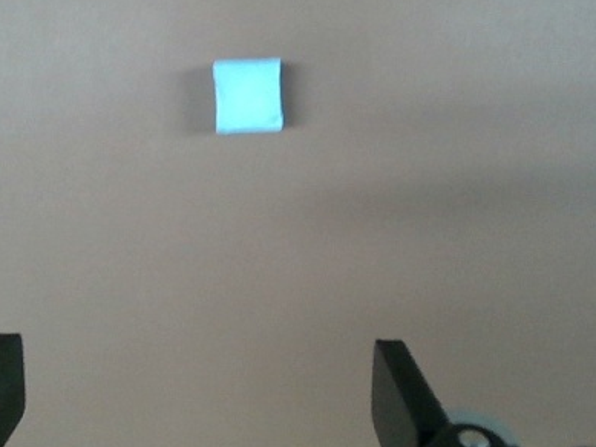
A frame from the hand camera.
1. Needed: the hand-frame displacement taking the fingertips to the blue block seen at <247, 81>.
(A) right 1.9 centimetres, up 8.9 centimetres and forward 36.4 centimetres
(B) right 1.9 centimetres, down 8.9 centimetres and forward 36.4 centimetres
A
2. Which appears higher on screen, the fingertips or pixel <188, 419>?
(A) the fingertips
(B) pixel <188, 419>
A
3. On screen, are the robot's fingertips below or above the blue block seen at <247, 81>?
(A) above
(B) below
B
